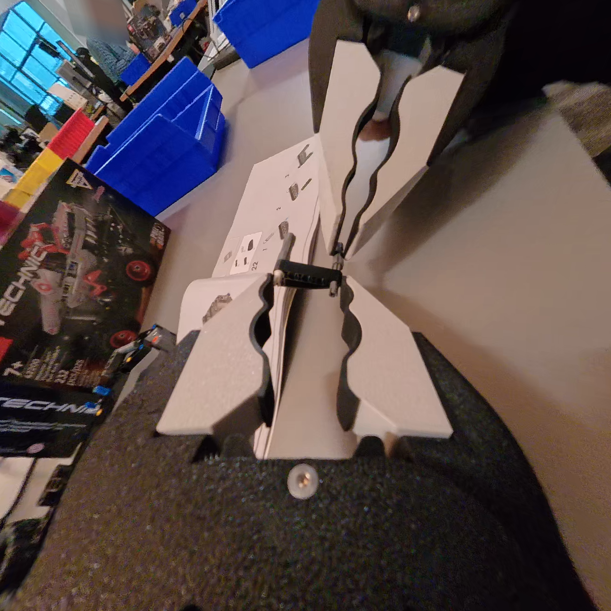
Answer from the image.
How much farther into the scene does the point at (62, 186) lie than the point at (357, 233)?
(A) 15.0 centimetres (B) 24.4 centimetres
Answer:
(A)
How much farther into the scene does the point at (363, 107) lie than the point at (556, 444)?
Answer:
2.3 centimetres
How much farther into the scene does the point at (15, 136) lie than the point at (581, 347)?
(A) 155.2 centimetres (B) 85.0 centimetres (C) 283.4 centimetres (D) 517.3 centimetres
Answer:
(A)
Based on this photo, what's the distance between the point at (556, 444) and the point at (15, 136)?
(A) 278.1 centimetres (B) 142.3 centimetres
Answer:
(A)
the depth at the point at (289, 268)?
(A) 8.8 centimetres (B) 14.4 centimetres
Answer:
(B)
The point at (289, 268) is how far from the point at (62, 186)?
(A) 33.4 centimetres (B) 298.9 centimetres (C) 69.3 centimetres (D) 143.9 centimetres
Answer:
(A)
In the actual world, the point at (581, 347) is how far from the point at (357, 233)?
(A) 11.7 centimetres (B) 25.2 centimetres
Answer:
(A)
